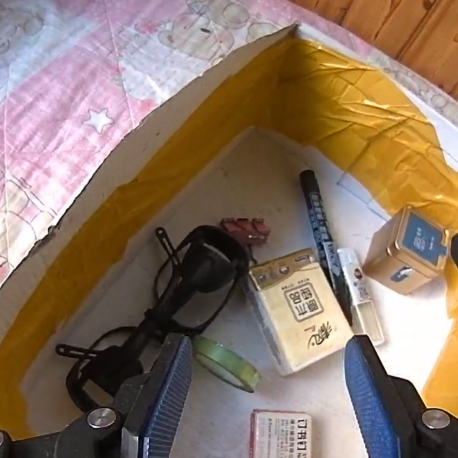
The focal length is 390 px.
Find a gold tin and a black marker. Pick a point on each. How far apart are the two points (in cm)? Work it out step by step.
Gold tin: pixel (406, 250), depth ~ 27.0 cm
Black marker: pixel (320, 229), depth ~ 30.1 cm
Difference across the image ~ 6.2 cm
Depth difference = 30.1 - 27.0 = 3.1 cm
Total distance = sqrt(difference across the image**2 + depth difference**2) = sqrt(6.2**2 + 3.1**2) = 6.9 cm
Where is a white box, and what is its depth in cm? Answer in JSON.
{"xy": [68, 229], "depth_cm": 14.9}
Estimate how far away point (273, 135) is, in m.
0.334
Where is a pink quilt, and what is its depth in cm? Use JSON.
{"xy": [31, 64], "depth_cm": 30.2}
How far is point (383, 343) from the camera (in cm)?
28.7
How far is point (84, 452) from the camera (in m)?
0.063
